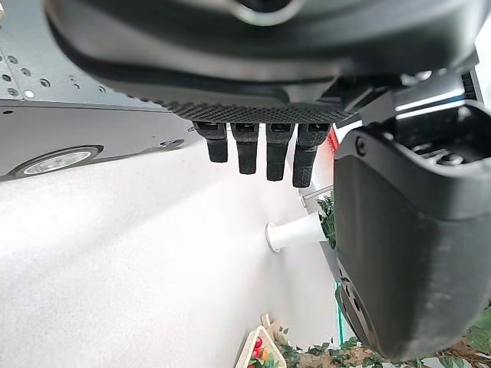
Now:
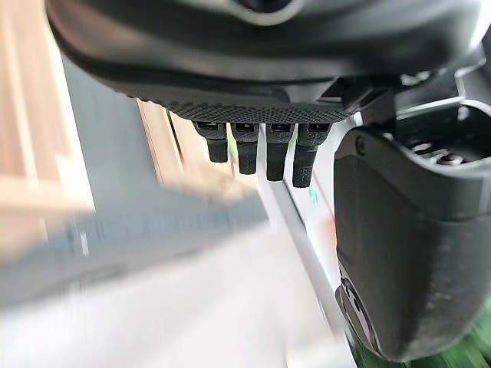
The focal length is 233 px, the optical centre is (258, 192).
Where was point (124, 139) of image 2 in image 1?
out of view
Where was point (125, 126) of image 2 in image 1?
out of view
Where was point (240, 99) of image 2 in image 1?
on the gripper
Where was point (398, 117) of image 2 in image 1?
on the gripper
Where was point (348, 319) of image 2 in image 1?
on the gripper
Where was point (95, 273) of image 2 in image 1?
[56, 137]
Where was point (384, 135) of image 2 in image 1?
on the gripper
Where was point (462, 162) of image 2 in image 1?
on the gripper
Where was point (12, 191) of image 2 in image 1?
out of view
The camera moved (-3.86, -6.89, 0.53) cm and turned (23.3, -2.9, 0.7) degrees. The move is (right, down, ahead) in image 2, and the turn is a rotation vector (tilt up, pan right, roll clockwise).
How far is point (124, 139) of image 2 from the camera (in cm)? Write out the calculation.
Same point in image 1: out of view, so can't triangulate
Depth by eye: about 47.4 cm
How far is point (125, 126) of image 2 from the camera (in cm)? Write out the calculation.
Same point in image 1: out of view, so can't triangulate
Depth by eye: about 49.5 cm
